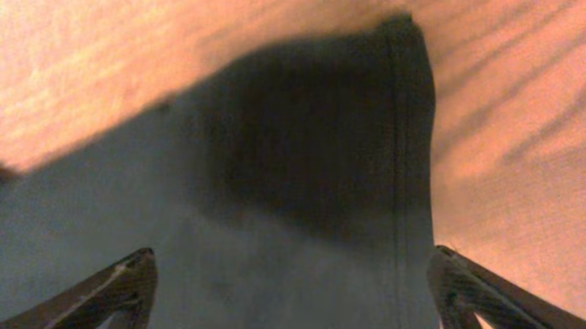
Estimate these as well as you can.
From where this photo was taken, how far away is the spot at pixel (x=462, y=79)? 0.145 m
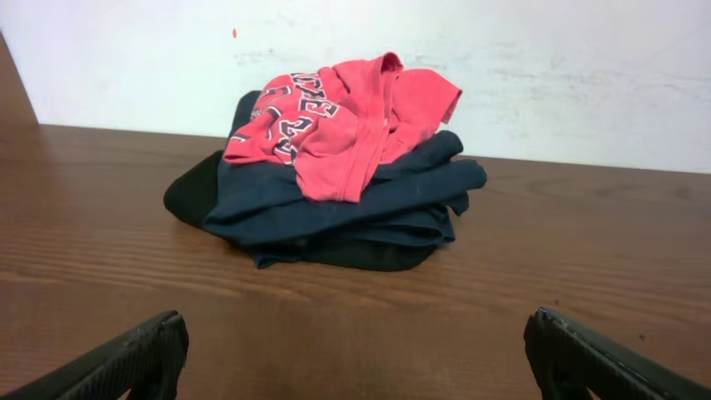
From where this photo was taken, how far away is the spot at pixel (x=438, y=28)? 0.520 m
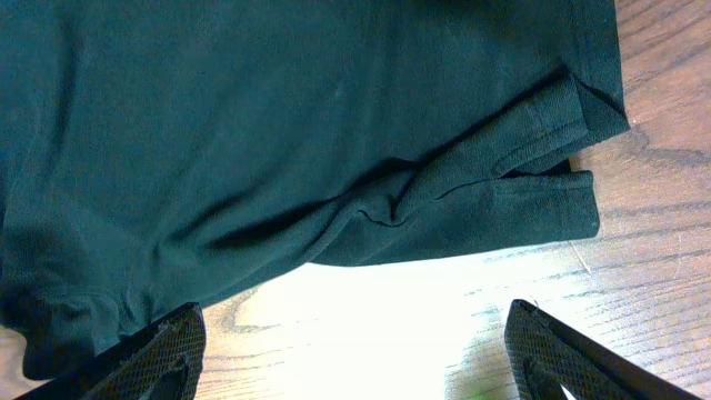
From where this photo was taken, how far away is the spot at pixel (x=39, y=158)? 0.298 m
